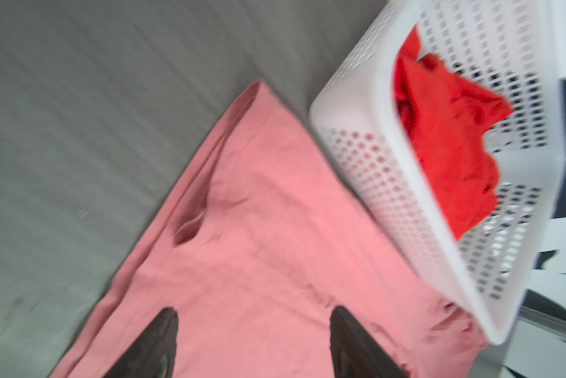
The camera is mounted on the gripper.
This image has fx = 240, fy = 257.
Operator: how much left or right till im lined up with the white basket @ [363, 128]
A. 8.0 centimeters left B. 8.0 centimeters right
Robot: B
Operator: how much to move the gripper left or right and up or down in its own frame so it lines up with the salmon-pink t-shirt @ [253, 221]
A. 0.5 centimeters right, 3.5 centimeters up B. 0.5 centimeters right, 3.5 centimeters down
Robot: B
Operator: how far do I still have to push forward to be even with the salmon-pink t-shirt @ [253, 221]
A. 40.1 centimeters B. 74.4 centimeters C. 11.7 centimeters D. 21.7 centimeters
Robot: C
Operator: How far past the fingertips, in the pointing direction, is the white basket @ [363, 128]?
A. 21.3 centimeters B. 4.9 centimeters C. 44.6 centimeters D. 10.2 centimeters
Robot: D
